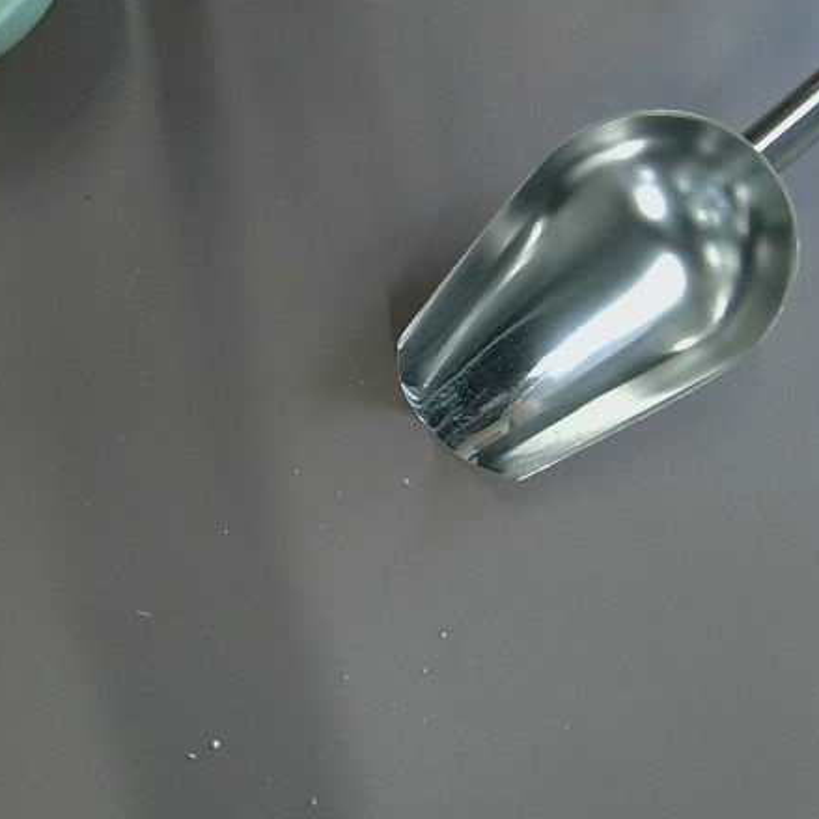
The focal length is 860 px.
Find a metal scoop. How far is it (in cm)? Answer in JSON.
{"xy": [635, 267], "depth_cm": 30.7}
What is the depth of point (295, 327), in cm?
33.9
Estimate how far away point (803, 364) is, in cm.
33.0
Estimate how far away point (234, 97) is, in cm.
33.7
